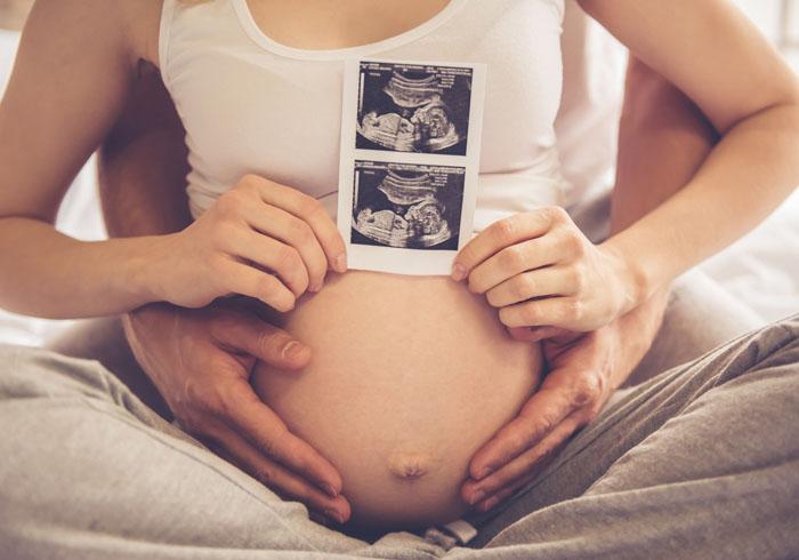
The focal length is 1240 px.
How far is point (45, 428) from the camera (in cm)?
91.2
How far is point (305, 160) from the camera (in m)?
1.076
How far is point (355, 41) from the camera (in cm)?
107.1
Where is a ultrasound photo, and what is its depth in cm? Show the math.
Pixel: (413, 108)
Endpoints: (357, 105), (468, 110)
Size in pixels = sqrt((468 - 357)^2 + (110 - 105)^2) = 111 px
Actual size: about 9.2 cm
Depth = focal length * actual size / size in pixels = 1240 * 9.2 / 111 = 102.8 cm
